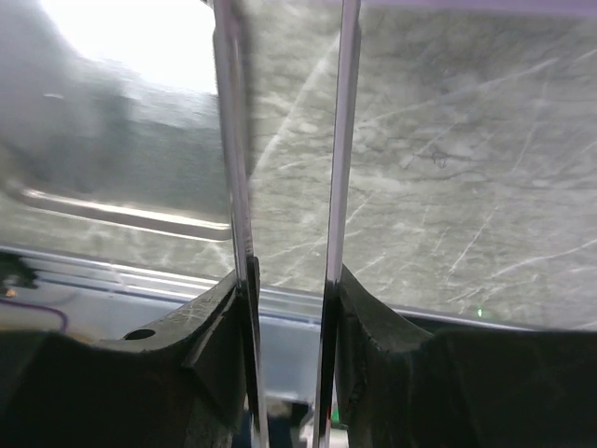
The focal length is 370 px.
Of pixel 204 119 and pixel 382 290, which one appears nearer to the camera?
pixel 204 119

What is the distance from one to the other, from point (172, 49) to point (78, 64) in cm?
5.5

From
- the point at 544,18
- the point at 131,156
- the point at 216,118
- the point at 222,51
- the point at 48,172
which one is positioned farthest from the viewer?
the point at 48,172

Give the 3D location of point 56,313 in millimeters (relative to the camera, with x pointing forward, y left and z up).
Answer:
(526, 361, -132)

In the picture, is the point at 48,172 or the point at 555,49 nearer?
the point at 555,49

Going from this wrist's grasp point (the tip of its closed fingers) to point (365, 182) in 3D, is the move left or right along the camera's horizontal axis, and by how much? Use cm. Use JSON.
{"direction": "right", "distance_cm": 4.4}

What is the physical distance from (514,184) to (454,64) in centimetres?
9.4

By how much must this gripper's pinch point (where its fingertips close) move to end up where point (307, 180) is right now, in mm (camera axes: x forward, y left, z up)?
(90, -7, 45)

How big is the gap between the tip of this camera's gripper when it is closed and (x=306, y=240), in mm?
148

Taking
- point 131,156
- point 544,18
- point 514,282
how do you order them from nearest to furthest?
1. point 544,18
2. point 131,156
3. point 514,282

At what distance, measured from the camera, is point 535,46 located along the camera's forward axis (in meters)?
0.155

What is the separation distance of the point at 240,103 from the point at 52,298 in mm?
440

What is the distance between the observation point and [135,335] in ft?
0.244

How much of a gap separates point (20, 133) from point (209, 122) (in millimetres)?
132

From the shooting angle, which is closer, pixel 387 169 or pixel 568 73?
pixel 568 73

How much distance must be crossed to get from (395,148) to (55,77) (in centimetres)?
19.0

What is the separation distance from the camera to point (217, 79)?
0.186 metres

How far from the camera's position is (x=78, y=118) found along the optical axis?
217 millimetres

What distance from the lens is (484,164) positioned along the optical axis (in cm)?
21.1

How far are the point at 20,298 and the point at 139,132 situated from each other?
1.391 ft

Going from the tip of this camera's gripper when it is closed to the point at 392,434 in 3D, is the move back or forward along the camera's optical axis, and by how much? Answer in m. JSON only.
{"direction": "back", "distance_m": 0.109}

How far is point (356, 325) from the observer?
0.081m

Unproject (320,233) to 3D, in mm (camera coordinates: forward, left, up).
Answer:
(286, -12, -9)

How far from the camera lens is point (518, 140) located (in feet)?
0.639

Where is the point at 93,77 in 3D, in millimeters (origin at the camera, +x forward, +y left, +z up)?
(193, 113, 77)

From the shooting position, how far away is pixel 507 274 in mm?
304

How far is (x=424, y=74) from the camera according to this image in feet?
0.562
